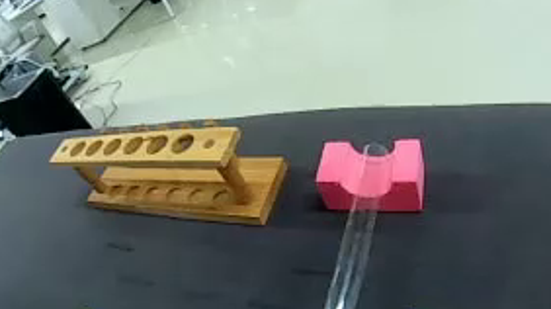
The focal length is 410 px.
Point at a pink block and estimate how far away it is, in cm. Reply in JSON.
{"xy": [397, 184], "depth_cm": 29.0}
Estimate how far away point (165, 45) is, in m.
2.891
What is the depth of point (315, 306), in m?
0.287
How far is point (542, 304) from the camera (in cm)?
21.9
